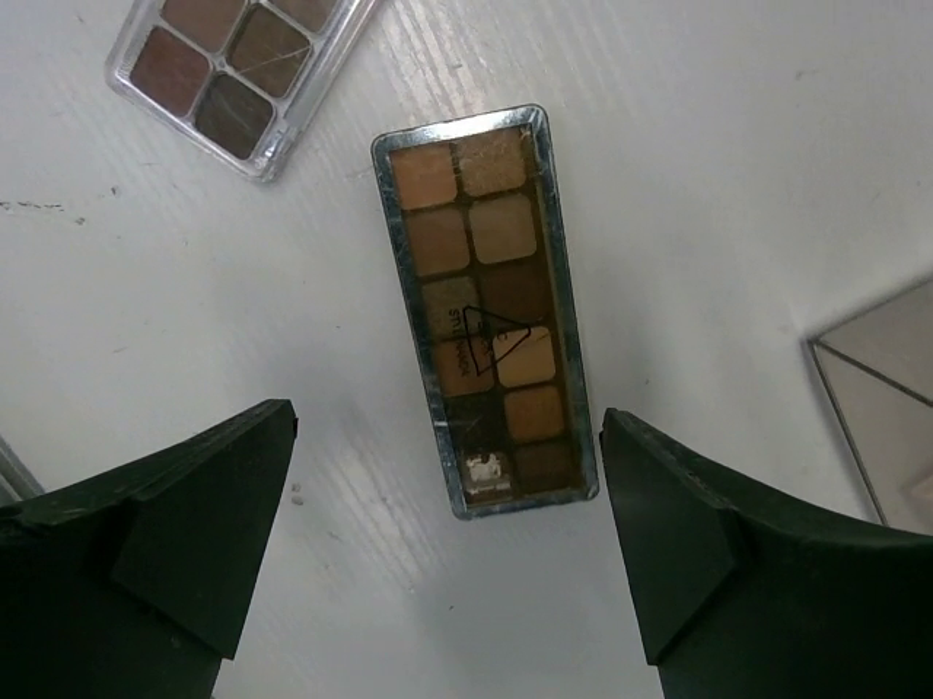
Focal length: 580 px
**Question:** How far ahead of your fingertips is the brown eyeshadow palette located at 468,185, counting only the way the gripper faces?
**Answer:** 0.067 metres

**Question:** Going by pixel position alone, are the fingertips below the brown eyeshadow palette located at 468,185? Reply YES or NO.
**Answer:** YES

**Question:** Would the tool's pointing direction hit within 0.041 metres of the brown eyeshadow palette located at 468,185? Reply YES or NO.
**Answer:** YES

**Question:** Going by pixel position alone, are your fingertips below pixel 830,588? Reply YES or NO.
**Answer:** NO

